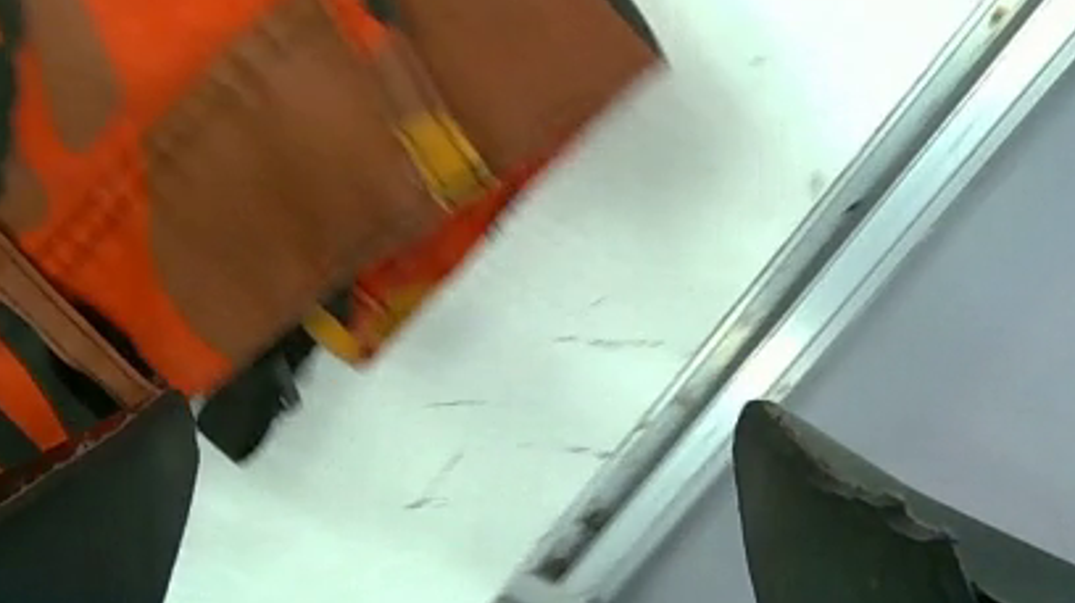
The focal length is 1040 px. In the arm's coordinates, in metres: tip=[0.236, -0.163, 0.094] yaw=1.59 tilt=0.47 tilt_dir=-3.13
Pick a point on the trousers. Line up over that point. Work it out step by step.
Trousers: pixel (56, 6)
Where the gripper would land: (477, 231)
Error right in the picture ≈ -0.074 m
Error up in the picture ≈ 0.050 m
Picture right, in the arm's axes = (cos(yaw), sin(yaw)) = (cos(1.59), sin(1.59)) = (-0.019, 1.000)
Picture up, in the arm's axes = (-sin(yaw), cos(yaw)) = (-1.000, -0.019)
Move = error right × picture right + error up × picture up = -0.074 × (-0.019, 1.000) + 0.050 × (-1.000, -0.019) = (-0.049, -0.075) m
New position = tip + move = (0.236, -0.163) + (-0.049, -0.075) = (0.187, -0.238) m
Distance to move = √((-0.049)² + (-0.075)²) = 0.090 m
Lined up before the move (within 0.02 m)? 0.090 ≥ 0.02, so no
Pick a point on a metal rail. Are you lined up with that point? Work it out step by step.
Metal rail: pixel (902, 190)
Where the gripper would land: (477, 231)
Error right in the picture ≈ 0.095 m
Error up in the picture ≈ 0.007 m
Picture right, in the arm's axes = (cos(yaw), sin(yaw)) = (cos(1.59), sin(1.59)) = (-0.019, 1.000)
Picture up, in the arm's axes = (-sin(yaw), cos(yaw)) = (-1.000, -0.019)
Move = error right × picture right + error up × picture up = 0.095 × (-0.019, 1.000) + 0.007 × (-1.000, -0.019) = (-0.009, 0.095) m
New position = tip + move = (0.236, -0.163) + (-0.009, 0.095) = (0.227, -0.068) m
Distance to move = √((-0.009)² + 0.095²) = 0.095 m
Lined up (within 0.02 m)? 0.095 ≥ 0.02, so no
